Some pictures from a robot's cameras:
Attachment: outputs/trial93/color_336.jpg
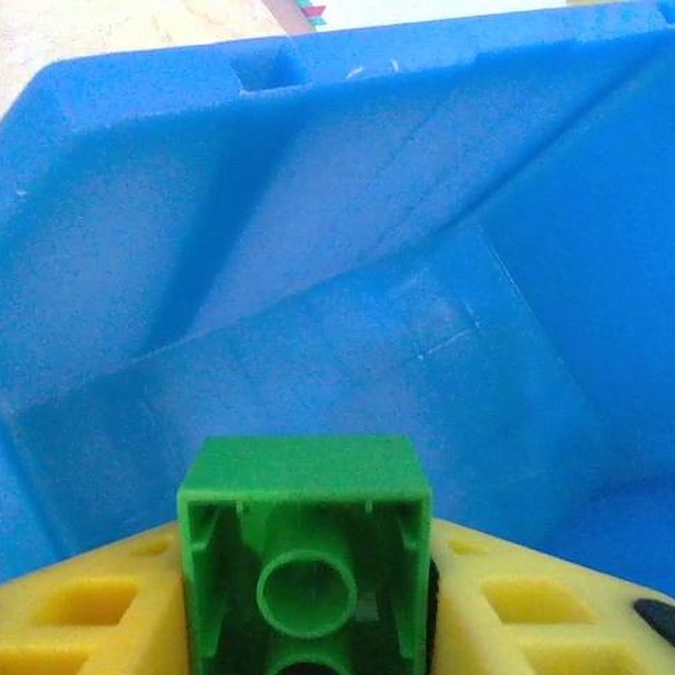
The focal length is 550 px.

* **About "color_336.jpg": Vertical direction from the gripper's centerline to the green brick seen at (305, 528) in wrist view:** Up.
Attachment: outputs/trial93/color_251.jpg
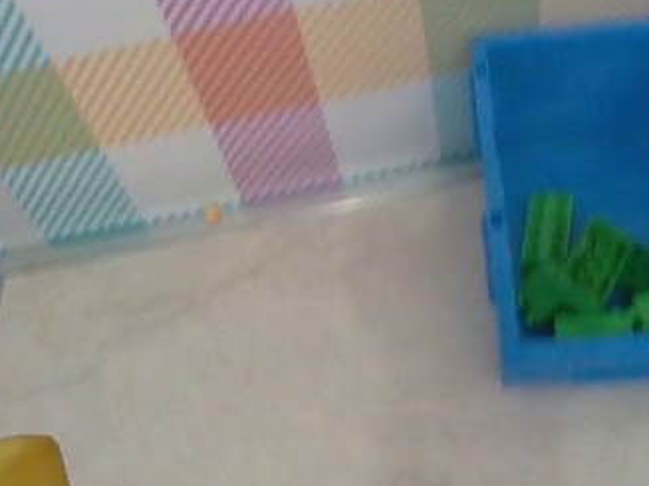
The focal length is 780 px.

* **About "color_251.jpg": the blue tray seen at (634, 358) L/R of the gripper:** Right.
